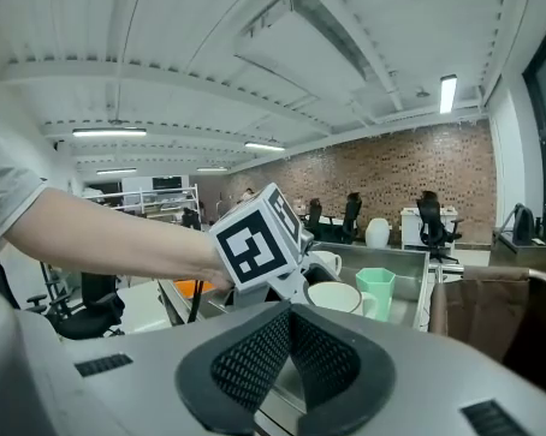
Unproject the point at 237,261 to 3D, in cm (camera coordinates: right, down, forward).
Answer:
(-3.3, 4.0, 16.6)

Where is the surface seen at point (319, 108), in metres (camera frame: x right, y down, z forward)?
(0.852, -2.115, 3.096)

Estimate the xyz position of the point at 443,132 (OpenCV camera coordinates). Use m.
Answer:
(3.206, -1.651, 2.395)

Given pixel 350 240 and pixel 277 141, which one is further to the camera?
pixel 277 141

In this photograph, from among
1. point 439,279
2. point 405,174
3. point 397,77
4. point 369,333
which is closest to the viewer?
point 369,333

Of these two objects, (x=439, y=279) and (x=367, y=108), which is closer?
(x=439, y=279)

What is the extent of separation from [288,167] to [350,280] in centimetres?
493.8

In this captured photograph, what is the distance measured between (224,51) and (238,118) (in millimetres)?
1822

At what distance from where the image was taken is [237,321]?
0.284 ft

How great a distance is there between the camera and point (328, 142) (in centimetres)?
409.8

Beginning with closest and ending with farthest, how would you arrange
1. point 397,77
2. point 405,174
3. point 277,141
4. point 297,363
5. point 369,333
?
point 369,333 → point 297,363 → point 397,77 → point 405,174 → point 277,141

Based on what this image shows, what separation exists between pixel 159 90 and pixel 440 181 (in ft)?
16.53

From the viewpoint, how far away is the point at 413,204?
120.17 inches

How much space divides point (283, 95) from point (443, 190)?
11.337ft

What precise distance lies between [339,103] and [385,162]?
5.765ft

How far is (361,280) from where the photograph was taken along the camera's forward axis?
28.4cm

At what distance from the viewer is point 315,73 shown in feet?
5.54

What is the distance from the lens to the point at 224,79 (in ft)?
7.03

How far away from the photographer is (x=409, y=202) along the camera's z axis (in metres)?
3.10

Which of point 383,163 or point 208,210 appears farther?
point 208,210

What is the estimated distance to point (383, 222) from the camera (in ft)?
10.66

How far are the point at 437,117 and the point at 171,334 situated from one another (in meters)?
4.36

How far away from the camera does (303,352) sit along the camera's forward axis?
87mm
